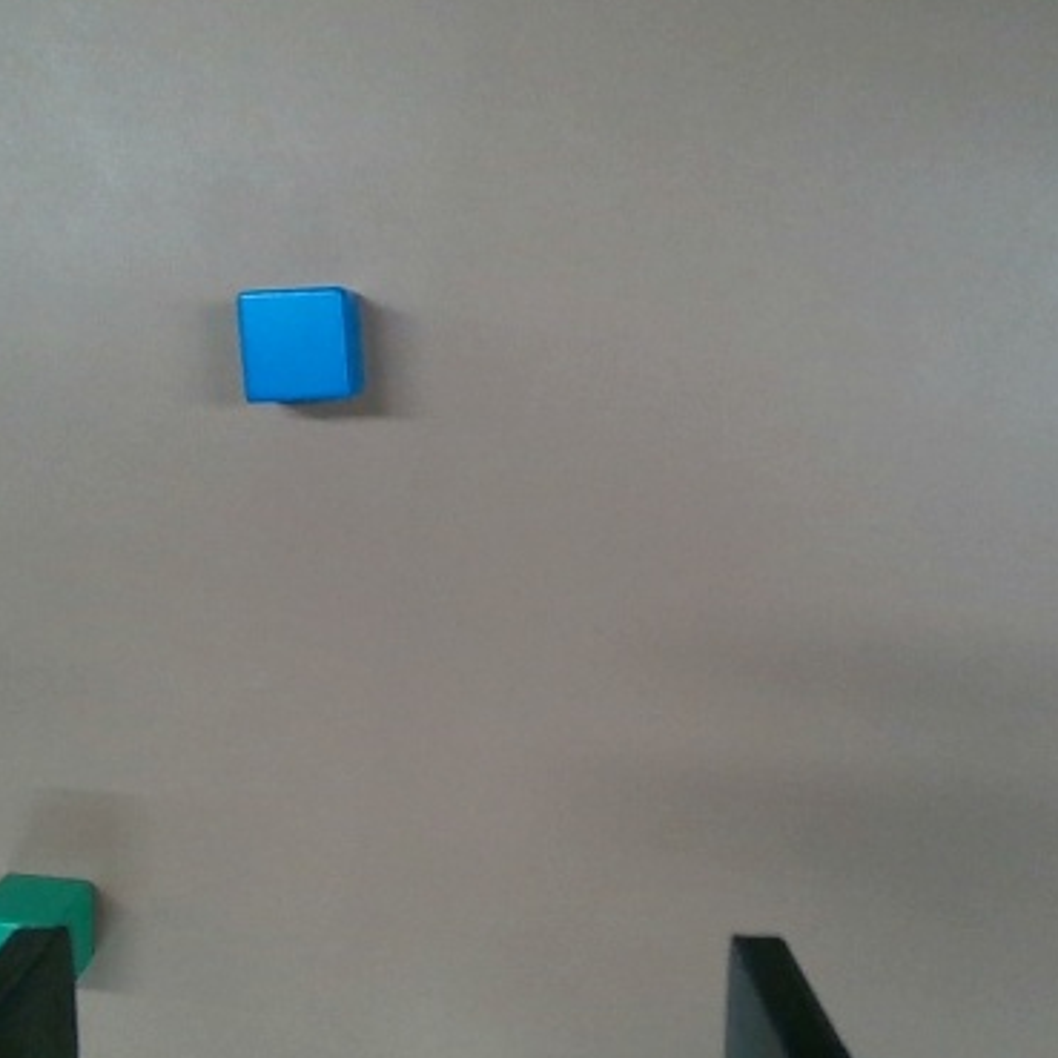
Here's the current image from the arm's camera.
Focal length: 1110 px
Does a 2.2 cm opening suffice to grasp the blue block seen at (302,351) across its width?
no
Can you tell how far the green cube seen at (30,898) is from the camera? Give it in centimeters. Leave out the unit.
58.4
